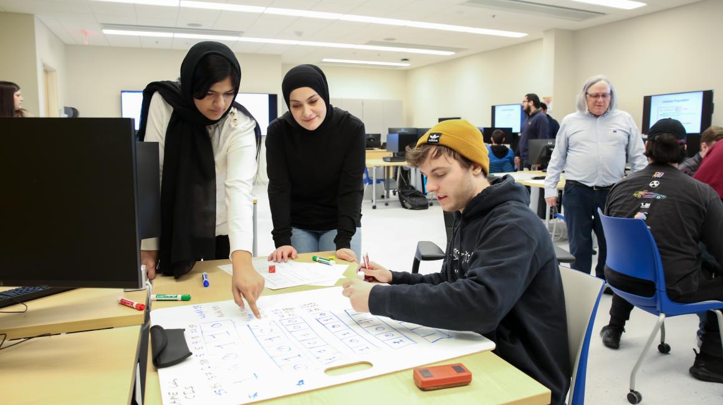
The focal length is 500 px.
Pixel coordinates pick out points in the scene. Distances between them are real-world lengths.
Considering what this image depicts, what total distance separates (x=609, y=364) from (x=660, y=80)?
6378 mm

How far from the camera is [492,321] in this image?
3.48ft

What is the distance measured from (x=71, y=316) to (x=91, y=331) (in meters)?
0.07

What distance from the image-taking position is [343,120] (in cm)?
210

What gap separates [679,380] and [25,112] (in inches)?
180

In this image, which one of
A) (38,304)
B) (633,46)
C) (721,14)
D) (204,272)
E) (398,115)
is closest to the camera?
(38,304)

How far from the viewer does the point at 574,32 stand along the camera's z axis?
883cm

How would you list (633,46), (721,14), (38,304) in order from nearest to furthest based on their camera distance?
(38,304)
(721,14)
(633,46)

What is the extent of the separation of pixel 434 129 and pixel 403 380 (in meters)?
0.66

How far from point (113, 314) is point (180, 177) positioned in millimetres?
616

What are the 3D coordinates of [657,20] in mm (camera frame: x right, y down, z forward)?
(4396, -2710, 7383)

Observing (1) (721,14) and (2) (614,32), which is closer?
(1) (721,14)

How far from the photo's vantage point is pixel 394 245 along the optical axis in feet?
17.3

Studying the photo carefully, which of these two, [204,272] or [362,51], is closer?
[204,272]

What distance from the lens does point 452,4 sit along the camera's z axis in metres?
6.91

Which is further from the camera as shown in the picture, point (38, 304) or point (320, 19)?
point (320, 19)

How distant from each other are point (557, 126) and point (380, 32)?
3477 mm

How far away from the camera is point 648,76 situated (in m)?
7.56

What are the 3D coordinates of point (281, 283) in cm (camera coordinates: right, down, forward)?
(-24, 25, 151)

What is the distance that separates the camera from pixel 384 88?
1428cm

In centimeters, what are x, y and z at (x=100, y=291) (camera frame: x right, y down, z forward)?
(-59, 20, 113)

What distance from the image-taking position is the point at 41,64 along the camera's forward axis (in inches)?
310

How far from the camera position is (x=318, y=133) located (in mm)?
2059
